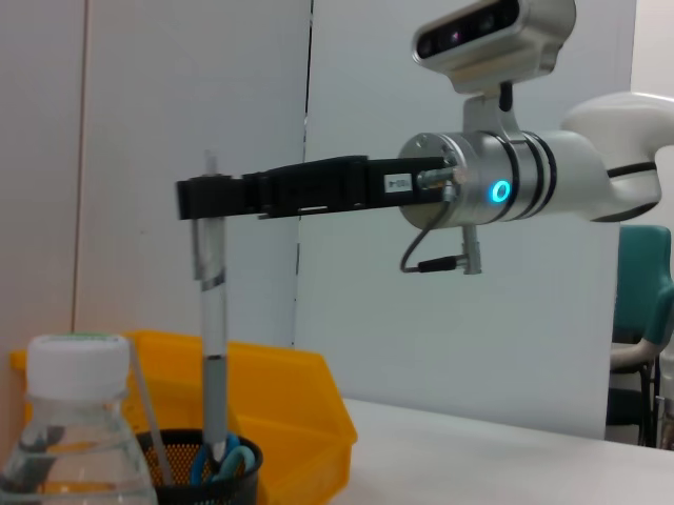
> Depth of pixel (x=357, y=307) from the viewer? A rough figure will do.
86cm
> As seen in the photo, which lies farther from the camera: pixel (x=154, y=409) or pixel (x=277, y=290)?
Pixel (x=277, y=290)
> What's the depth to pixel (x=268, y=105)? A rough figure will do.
79cm
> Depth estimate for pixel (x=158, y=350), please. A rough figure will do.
56cm
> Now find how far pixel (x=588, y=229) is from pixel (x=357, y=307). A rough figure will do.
30cm
